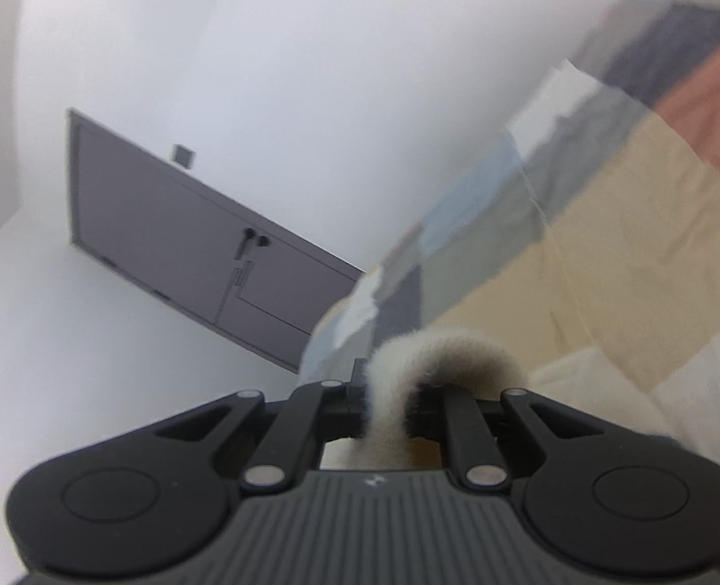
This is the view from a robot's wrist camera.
**Measure how much further back the grey door at pixel [191, 257] is relative to point [478, 249].**
around 125.5 centimeters

**Which is closer: point [317, 168], point [407, 66]?**
point [407, 66]

**Tell me the distance between the camera and point [633, 16].**
around 32.3 centimeters

**How far off is point [317, 168] from the grey door at pixel [191, 257]?**
around 87.4 centimeters

**Please tell me whether point [287, 300] or point [403, 243] is farther from the camera.**
point [287, 300]

**Where along the depth axis is point [168, 356], counting from the camera?**
around 194.6 centimeters

